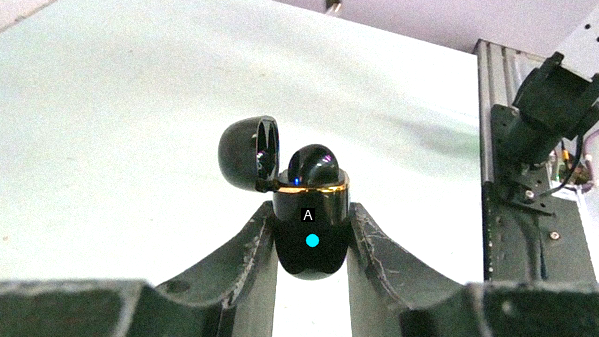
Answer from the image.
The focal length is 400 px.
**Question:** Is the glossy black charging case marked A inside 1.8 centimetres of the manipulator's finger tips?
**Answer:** No

